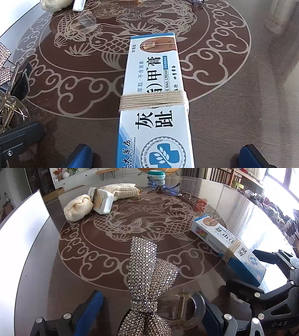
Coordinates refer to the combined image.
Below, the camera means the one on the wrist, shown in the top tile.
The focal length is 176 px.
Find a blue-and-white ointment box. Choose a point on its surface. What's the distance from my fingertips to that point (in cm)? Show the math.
Where the fingertips would meet: pixel (165, 143), depth ~ 12.9 cm
Blue-and-white ointment box: pixel (158, 128), depth ~ 9.7 cm
Forward = object depth - fingertip depth = 9.7 - 12.9 = -3.2 cm
Right of the fingertips ~ -0.4 cm
Down from the fingertips ~ -1.8 cm
Straight-line distance = sqrt(forward**2 + right**2 + down**2) = sqrt((-3.2)**2 + (-0.4)**2 + (-1.8)**2) = 3.7 cm
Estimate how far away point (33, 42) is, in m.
0.203
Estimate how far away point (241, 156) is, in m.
0.104
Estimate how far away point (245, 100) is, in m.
0.139
